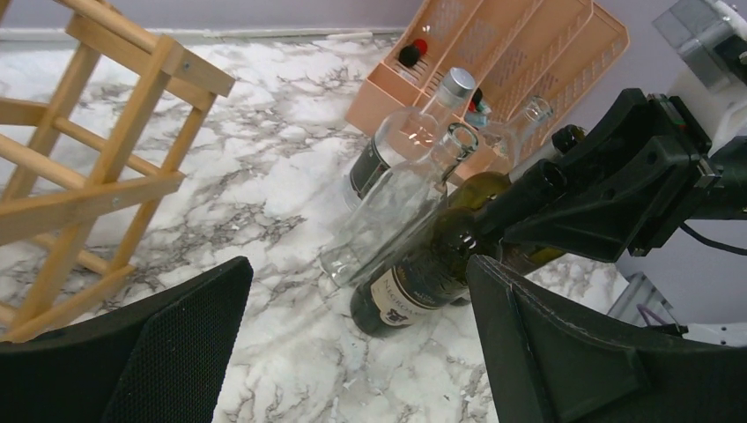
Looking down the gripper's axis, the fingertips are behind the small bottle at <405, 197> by 6.0in.
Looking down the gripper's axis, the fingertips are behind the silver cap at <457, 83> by 10.7in.
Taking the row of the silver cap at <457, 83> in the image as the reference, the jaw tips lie below it.
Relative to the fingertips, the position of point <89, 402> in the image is lower.
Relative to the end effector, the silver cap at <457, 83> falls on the right.
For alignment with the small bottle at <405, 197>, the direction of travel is right.
